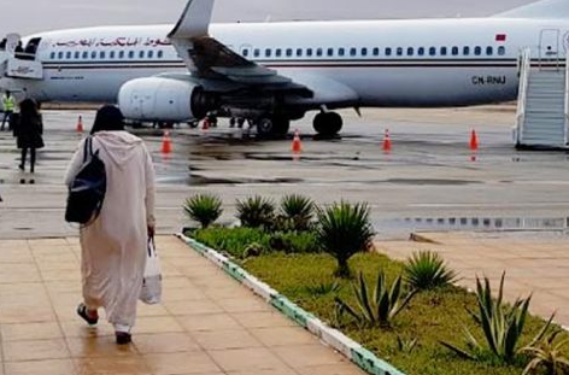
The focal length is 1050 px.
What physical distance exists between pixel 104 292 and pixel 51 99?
31.2 m

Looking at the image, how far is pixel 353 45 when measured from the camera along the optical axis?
31.9 metres

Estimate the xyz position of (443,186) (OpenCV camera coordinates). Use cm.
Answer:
(277, -2, 1845)

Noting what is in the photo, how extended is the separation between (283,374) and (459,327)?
1590mm

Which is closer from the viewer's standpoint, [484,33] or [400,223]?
[400,223]

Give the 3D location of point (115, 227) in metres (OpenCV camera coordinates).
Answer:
(-1.14, 0.27, 6.99)

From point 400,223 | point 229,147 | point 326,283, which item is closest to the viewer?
point 326,283

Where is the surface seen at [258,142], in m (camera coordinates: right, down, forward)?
(-0.75, -1.30, 30.38)

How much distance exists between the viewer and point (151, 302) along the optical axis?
23.7 ft

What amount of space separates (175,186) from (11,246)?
263 inches

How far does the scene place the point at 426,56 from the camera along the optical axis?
101 ft

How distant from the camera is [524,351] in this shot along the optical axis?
630 centimetres

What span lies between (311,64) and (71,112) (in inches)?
1372

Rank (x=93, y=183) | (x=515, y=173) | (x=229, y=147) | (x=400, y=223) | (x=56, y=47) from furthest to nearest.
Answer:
1. (x=56, y=47)
2. (x=229, y=147)
3. (x=515, y=173)
4. (x=400, y=223)
5. (x=93, y=183)

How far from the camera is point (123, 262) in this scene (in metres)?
7.04

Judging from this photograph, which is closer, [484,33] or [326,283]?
[326,283]

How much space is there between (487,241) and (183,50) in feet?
64.1

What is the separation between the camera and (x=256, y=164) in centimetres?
2230

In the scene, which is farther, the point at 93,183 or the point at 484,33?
the point at 484,33

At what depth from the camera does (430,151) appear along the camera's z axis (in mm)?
28359

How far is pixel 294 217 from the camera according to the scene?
1165 cm

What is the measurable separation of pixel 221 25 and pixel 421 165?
47.0ft

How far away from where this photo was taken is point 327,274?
9.17 meters
